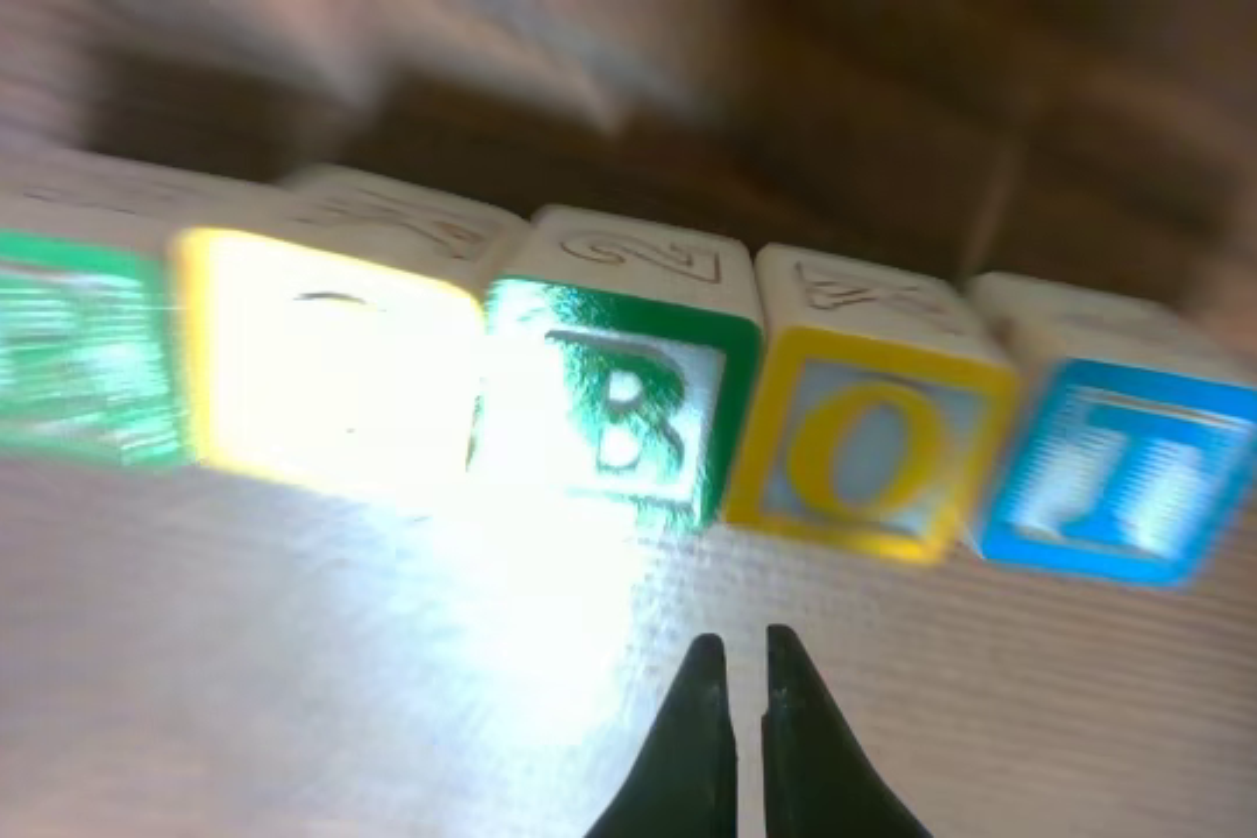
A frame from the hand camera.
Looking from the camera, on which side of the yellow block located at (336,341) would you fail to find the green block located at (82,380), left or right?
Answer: Right
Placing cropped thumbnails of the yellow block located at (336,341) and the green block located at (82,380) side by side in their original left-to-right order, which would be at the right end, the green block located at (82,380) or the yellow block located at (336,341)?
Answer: The yellow block
